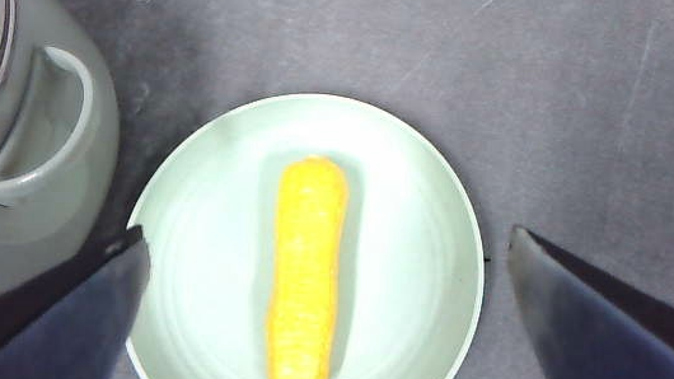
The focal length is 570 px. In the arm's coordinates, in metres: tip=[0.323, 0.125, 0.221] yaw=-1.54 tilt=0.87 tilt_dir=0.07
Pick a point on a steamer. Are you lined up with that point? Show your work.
Steamer: at (41, 183)
Where the gripper would land if lowered straight down: (341, 357)
Error right in the picture ≈ -0.125 m
Error up in the picture ≈ 0.054 m
Picture right, in the arm's axes = (cos(yaw), sin(yaw)) = (cos(-1.54), sin(-1.54)) = (0.031, -1.000)
Picture up, in the arm's axes = (-sin(yaw), cos(yaw)) = (1.000, 0.031)
Move = error right · picture right + error up · picture up = -0.125 · (0.031, -1.000) + 0.054 · (1.000, 0.031) = (0.050, 0.127) m
Target = tip + move = (0.323, 0.125) + (0.050, 0.127) = (0.373, 0.252) m
Length of the move = √(0.050² + 0.127²) = 0.136 m
Lined up (within 0.02 m)? 0.136 ≥ 0.02, so no
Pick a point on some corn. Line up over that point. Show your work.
Corn: at (308, 271)
Where the gripper would land if lowered straight down: (341, 357)
Error right in the picture ≈ -0.017 m
Error up in the picture ≈ 0.037 m
Picture right, in the arm's axes = (cos(yaw), sin(yaw)) = (cos(-1.54), sin(-1.54)) = (0.031, -1.000)
Picture up, in the arm's axes = (-sin(yaw), cos(yaw)) = (1.000, 0.031)
Move = error right · picture right + error up · picture up = -0.017 · (0.031, -1.000) + 0.037 · (1.000, 0.031) = (0.036, 0.018) m
Target = tip + move = (0.323, 0.125) + (0.036, 0.018) = (0.359, 0.143) m
Length of the move = √(0.036² + 0.018²) = 0.040 m
Lined up already (within 0.02 m)? 0.040 ≥ 0.02, so no
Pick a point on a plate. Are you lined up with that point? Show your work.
Plate: at (421, 209)
Where the gripper would land if lowered straight down: (341, 357)
Error right in the picture ≈ 0.048 m
Error up in the picture ≈ 0.081 m
Picture right, in the arm's axes = (cos(yaw), sin(yaw)) = (cos(-1.54), sin(-1.54)) = (0.031, -1.000)
Picture up, in the arm's axes = (-sin(yaw), cos(yaw)) = (1.000, 0.031)
Move = error right · picture right + error up · picture up = 0.048 · (0.031, -1.000) + 0.081 · (1.000, 0.031) = (0.082, -0.045) m
Target = tip + move = (0.323, 0.125) + (0.082, -0.045) = (0.405, 0.080) m
Length of the move = √(0.082² + (-0.045)²) = 0.094 m
Lined up (within 0.02 m)? 0.094 ≥ 0.02, so no
